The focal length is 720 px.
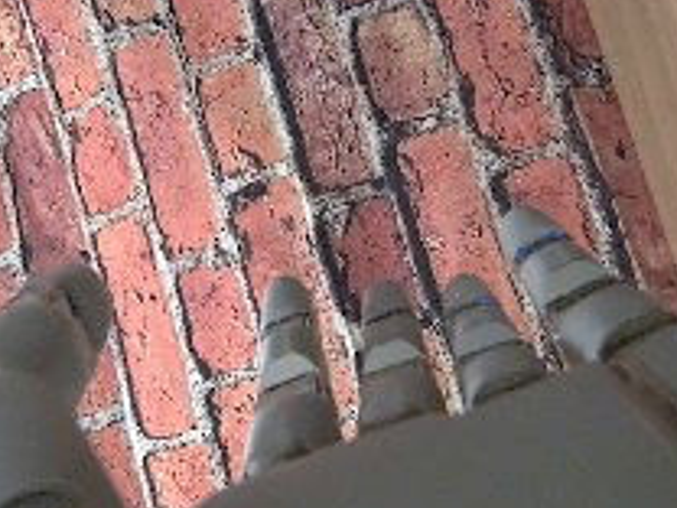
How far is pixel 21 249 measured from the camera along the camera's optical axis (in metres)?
0.638

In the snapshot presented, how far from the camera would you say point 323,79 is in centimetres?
58.5

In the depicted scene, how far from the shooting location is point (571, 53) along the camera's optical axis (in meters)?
0.560

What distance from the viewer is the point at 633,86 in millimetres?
508

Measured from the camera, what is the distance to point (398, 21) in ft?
1.902

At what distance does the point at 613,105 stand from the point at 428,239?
0.537 ft

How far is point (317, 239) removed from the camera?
0.574m

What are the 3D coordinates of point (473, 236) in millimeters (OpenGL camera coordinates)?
(101, 13, -560)

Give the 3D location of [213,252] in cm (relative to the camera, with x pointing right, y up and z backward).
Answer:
(-10.5, 0.2, -59.2)

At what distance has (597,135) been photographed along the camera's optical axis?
0.555 metres

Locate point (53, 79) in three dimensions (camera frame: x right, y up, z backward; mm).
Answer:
(-261, 146, -641)

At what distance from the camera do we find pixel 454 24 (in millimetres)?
573

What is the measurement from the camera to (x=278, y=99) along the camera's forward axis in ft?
1.933

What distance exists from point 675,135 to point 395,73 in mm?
211

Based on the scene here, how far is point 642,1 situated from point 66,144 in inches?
18.52

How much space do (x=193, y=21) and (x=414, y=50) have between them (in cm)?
19.0
